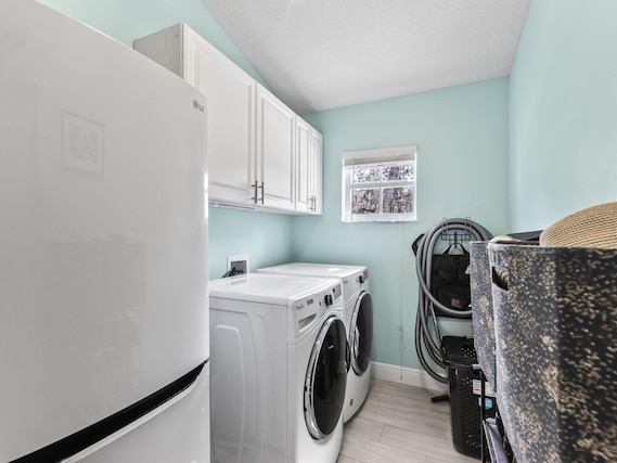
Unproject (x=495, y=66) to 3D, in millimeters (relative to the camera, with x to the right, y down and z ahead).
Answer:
(1389, -1232, 2220)

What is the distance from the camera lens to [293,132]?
2249 millimetres

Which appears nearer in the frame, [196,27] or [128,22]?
[128,22]

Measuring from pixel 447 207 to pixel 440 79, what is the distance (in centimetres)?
104

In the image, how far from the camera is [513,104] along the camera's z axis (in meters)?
2.12

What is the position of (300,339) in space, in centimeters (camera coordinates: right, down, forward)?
(-4, 47, 123)

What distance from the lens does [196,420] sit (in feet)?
2.81

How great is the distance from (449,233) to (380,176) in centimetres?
78

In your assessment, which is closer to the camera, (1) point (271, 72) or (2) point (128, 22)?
(2) point (128, 22)

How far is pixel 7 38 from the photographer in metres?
0.46

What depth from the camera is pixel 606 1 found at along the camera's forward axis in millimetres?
780

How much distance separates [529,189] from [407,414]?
1716 millimetres

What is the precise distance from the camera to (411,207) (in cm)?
259

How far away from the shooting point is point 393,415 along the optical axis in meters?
2.11

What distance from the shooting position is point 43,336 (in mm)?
503

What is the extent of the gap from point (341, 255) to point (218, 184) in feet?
5.34

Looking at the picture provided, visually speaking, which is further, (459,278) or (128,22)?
(459,278)

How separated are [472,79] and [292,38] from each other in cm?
149

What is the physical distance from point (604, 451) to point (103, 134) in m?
0.88

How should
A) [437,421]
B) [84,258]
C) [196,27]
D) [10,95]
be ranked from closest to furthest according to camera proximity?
1. [10,95]
2. [84,258]
3. [196,27]
4. [437,421]

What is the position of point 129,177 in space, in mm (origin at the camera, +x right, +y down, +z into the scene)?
(-422, -127, 655)

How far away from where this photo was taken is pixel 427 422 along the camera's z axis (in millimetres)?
2049

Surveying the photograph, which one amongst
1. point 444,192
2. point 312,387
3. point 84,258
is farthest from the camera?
point 444,192
